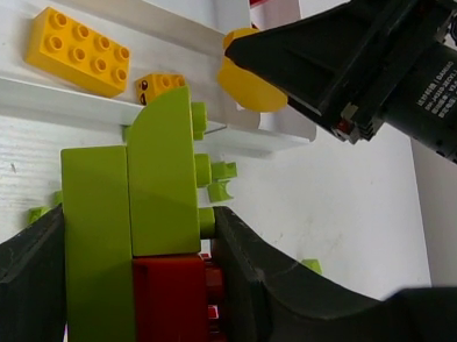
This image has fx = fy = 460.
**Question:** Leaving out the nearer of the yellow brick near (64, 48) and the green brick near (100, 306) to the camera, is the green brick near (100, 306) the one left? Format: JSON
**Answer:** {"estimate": "no"}

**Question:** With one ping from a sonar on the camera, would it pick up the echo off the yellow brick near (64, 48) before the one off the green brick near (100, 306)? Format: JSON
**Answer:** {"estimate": "no"}

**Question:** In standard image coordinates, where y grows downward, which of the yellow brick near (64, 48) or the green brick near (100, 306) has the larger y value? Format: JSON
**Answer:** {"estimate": "the green brick"}

